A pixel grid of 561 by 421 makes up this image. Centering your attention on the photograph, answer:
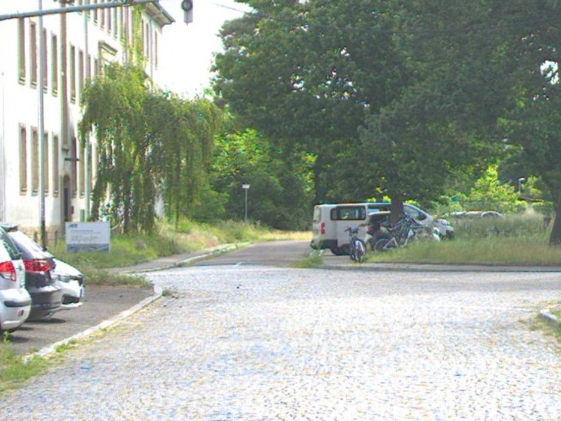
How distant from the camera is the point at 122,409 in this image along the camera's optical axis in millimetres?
19820

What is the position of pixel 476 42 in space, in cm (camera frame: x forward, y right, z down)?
(7097, 537, -459)

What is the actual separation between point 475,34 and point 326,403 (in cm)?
5228

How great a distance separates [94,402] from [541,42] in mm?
51949

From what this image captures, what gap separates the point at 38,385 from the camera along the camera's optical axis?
23.3 m

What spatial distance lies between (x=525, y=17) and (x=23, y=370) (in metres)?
46.2

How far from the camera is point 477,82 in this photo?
70.6 metres

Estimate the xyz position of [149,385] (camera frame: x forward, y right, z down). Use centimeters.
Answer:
(2253, -113, 150)

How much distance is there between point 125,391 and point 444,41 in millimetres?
50585

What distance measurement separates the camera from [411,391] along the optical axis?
21.2 m

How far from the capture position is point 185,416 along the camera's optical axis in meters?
18.9

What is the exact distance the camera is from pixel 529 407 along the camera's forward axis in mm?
19628

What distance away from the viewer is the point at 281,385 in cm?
2181

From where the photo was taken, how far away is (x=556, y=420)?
61.1ft

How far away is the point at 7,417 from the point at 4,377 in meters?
4.14

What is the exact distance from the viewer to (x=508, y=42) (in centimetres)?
6952

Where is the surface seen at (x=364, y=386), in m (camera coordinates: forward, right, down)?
(21.71, 0.71, 1.46)
